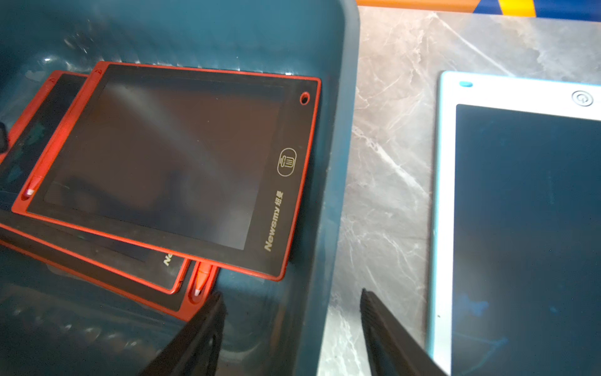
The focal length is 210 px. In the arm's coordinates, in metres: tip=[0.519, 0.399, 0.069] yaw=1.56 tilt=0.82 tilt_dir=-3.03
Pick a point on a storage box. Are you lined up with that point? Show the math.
Storage box: pixel (338, 163)
Where the gripper would land, going straight down: (304, 292)
Error right in the image ≈ 0.021 m
Error up in the image ≈ 0.055 m
Image right, in the arm's axes = (cos(yaw), sin(yaw)) = (cos(1.56), sin(1.56)) = (0.011, 1.000)
Image up, in the arm's axes = (-sin(yaw), cos(yaw)) = (-1.000, 0.011)
Move = error right × image right + error up × image up = 0.021 × (0.011, 1.000) + 0.055 × (-1.000, 0.011) = (-0.055, 0.022) m
Target = tip + move = (0.519, 0.399) + (-0.055, 0.022) = (0.464, 0.421) m
Distance to move = √((-0.055)² + 0.022²) = 0.059 m
Lined up (within 0.02 m)? 0.059 ≥ 0.02, so no
